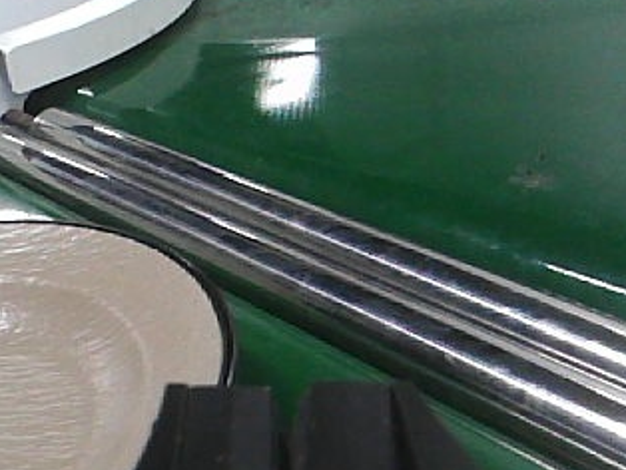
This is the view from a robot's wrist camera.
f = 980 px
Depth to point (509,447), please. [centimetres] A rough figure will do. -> The camera is 35 cm from point (509,447).
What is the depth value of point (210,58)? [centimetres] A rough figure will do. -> It's roughly 70 cm from the lens.
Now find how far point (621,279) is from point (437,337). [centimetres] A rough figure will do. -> Roughly 9 cm.
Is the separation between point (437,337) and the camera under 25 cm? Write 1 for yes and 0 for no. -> 0
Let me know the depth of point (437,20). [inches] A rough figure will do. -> 28 in or so.
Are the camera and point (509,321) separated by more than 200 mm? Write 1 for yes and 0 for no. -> 1
